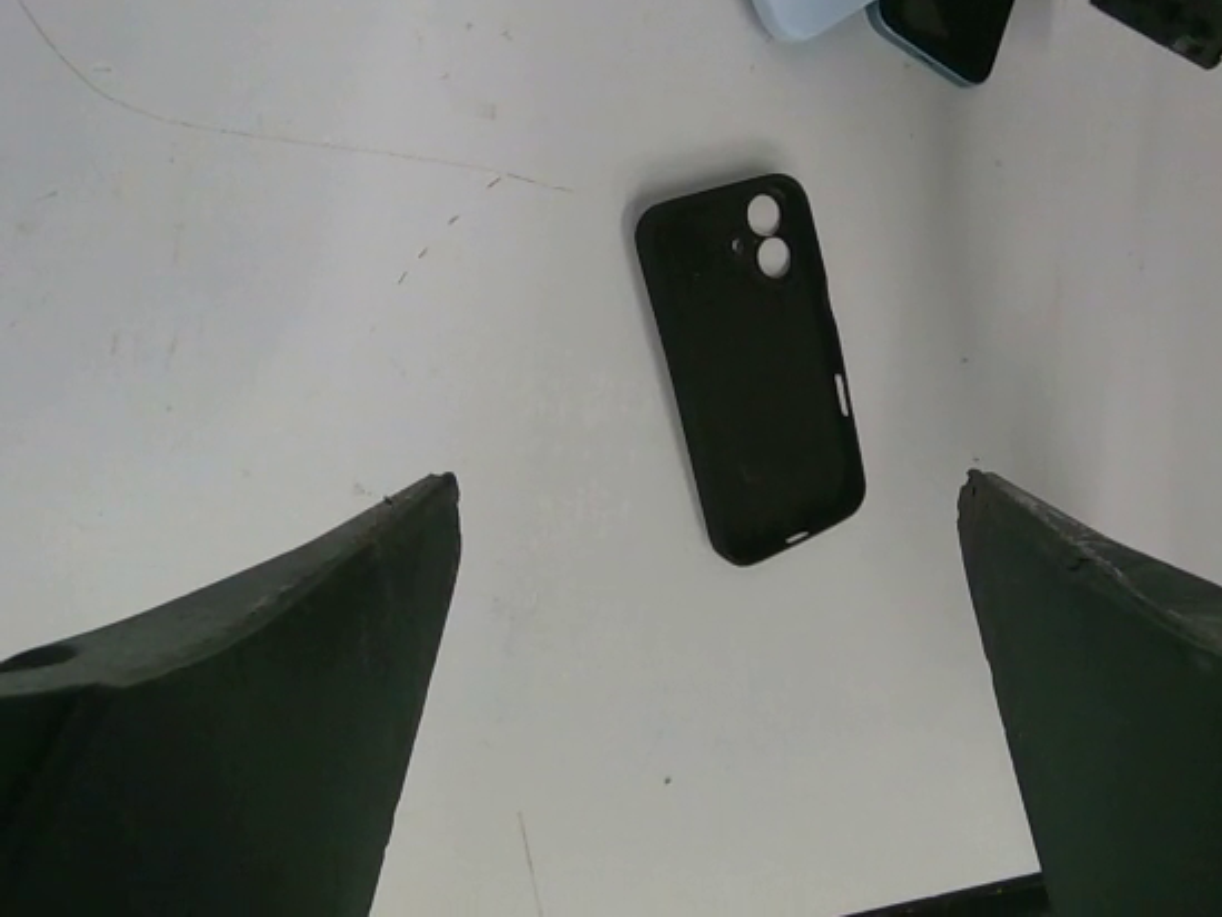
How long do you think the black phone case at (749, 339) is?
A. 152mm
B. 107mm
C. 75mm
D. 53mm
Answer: A.
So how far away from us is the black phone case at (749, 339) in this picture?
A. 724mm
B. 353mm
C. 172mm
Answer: B.
